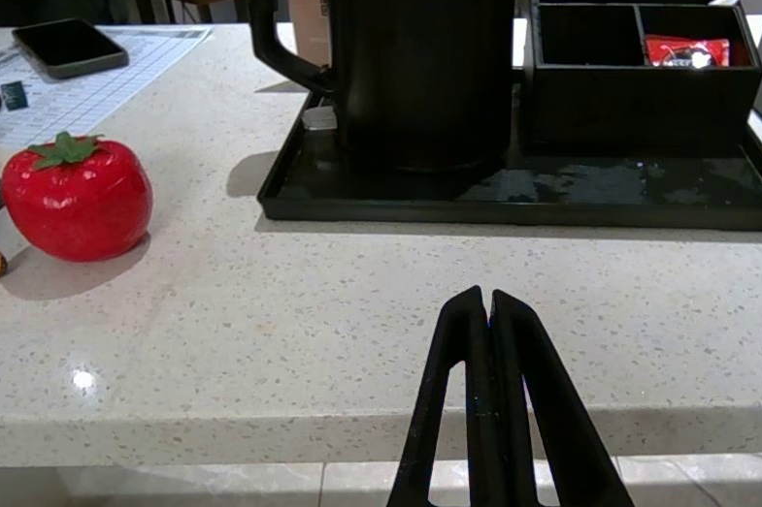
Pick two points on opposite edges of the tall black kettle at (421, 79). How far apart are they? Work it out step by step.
Actual span ≈ 16.2 cm
Edges: (290, 79), (511, 79)
Apparent span = 511 - 290 = 221 px
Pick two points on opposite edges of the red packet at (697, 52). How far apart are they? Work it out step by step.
Actual span ≈ 6.2 cm
Edges: (648, 50), (728, 54)
Apparent span = √((728 - 648)² + (54 - 50)²) = 80 px
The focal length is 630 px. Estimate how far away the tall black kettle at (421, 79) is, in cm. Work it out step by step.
Depth = focal length · actual span / apparent span = 630 · 16.2 / 221 = 46.2 cm
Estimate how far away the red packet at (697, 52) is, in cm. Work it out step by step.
Depth = focal length · actual span / apparent span = 630 · 6.2 / 80 = 48.8 cm
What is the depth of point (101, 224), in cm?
37.0
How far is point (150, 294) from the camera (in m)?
0.377
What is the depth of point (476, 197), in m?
0.445
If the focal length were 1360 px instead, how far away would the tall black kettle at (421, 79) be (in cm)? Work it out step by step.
Depth = focal length · actual span / apparent span = 1360 · 16.2 / 221 = 99.7 cm
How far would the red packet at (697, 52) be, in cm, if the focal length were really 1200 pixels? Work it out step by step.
Depth = focal length · actual span / apparent span = 1200 · 6.2 / 80 = 93.0 cm
